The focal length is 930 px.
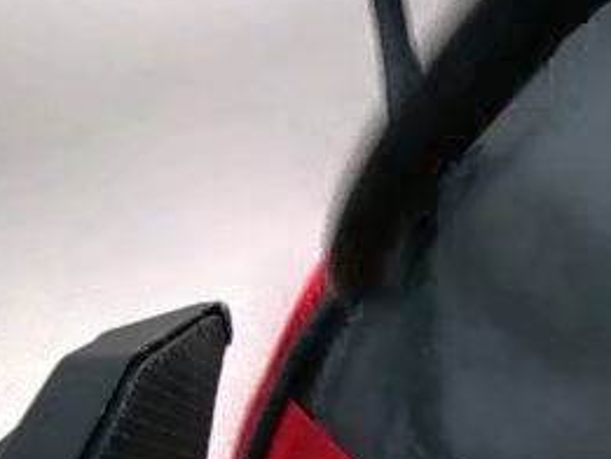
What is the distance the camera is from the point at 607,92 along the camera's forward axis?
0.383 feet

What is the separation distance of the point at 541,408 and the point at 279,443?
30 mm

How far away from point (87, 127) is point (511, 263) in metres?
0.095

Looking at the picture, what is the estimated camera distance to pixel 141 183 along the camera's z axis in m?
0.162

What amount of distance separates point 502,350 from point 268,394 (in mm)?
30

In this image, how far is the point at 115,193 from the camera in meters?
0.163

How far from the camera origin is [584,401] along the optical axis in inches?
3.98

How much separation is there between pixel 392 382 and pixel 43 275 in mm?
73

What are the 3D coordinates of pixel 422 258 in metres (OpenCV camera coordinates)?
(0.015, 0.004, 0.115)

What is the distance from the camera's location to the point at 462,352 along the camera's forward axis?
0.108 metres

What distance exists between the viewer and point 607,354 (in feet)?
0.336

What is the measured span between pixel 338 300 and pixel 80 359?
4.1 centimetres

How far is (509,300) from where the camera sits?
4.27 inches

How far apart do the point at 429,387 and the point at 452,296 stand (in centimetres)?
1.1

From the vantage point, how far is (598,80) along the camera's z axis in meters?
0.118

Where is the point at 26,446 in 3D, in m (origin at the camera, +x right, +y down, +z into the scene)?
(-0.021, 0.016, 0.072)

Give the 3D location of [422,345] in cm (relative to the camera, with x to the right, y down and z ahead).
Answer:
(1.4, 1.4, 11.0)

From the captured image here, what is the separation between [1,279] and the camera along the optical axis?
0.162 metres
